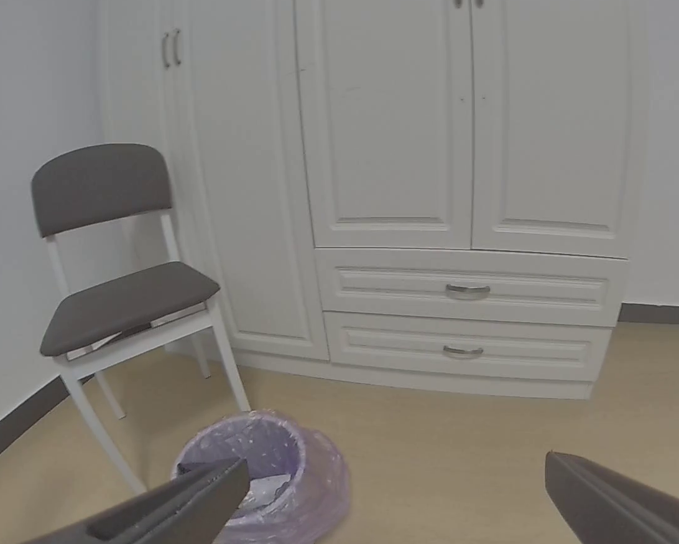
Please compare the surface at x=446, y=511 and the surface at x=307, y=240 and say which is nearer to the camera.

surface at x=446, y=511

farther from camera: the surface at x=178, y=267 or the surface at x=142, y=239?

surface at x=142, y=239

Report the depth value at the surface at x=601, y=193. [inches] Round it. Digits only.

22

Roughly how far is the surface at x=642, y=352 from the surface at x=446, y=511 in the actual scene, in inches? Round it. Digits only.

39

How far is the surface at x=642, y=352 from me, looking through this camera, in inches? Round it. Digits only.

34

